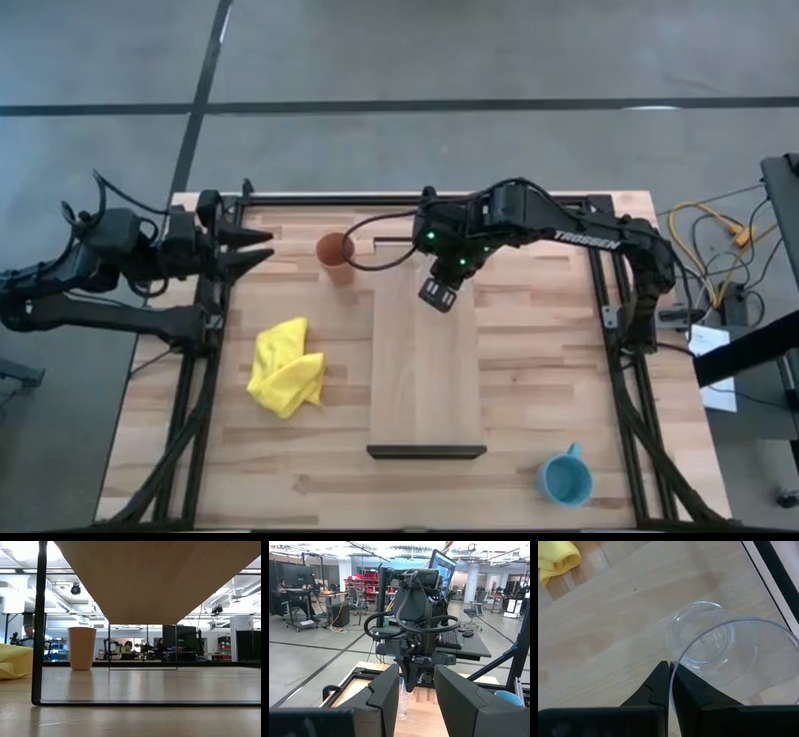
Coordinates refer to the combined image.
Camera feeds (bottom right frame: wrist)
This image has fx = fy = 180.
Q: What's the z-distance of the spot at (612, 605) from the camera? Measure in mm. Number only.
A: 198
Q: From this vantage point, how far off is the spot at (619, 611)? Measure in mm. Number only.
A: 198
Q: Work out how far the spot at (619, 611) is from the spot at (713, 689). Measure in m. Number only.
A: 0.154
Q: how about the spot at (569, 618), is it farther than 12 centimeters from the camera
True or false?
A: True
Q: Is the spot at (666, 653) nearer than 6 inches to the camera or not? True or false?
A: False
